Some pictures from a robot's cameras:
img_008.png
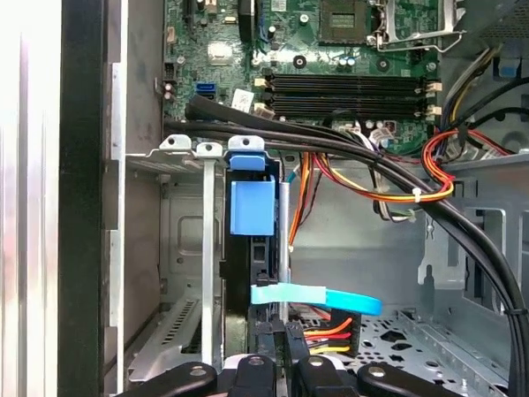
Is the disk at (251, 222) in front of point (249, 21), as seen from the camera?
Yes.
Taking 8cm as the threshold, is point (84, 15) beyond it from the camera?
Yes.
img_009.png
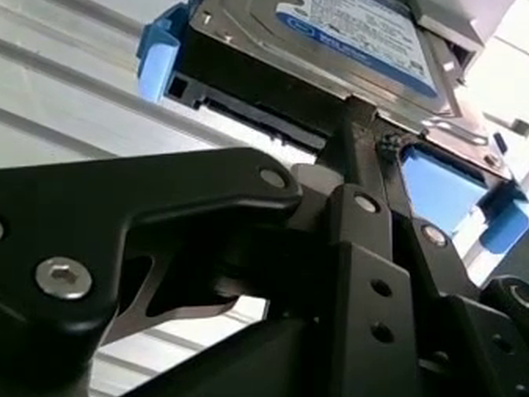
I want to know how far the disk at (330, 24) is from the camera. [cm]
21
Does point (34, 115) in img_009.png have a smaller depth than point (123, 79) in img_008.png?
No.
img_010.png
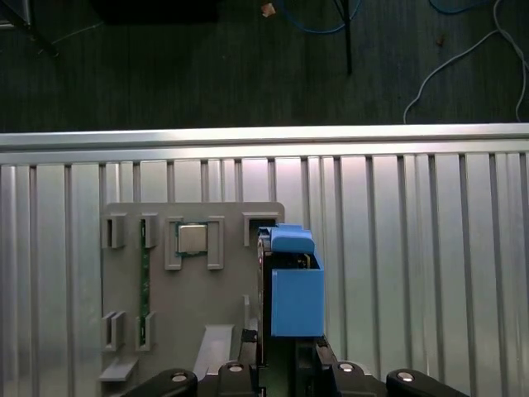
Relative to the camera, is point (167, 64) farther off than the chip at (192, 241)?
Yes.
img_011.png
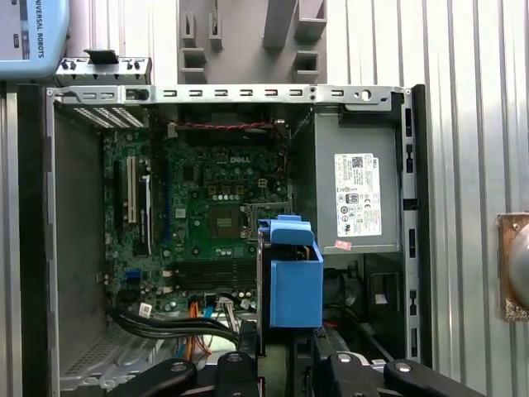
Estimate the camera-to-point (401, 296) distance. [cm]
31
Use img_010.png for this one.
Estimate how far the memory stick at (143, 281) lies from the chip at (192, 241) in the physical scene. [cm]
7
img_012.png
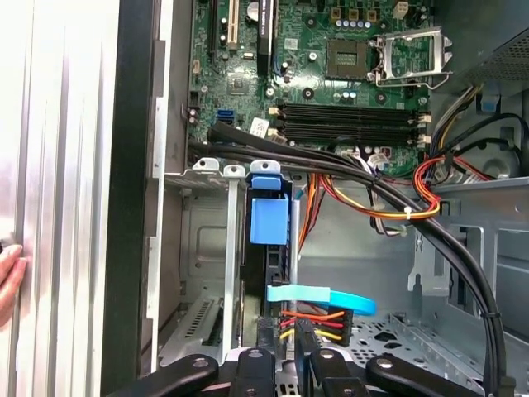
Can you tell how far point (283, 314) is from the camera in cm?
19
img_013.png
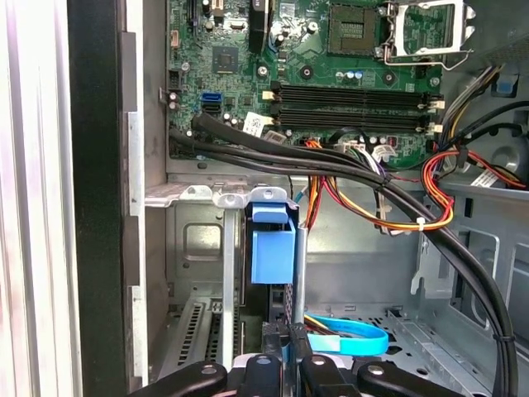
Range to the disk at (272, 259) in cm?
16
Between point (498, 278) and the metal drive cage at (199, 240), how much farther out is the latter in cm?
9
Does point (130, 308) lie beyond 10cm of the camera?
Yes.
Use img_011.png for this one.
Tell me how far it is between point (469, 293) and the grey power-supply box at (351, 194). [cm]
31
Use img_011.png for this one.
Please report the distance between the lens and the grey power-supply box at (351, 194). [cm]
31
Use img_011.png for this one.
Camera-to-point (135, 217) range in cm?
42
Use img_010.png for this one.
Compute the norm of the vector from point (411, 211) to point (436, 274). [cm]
8
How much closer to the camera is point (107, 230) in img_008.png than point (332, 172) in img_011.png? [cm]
15
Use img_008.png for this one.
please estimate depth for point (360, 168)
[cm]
33
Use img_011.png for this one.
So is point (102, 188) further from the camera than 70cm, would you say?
No.
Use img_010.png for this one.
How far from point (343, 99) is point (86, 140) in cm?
102
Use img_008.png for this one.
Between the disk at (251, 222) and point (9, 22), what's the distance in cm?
33
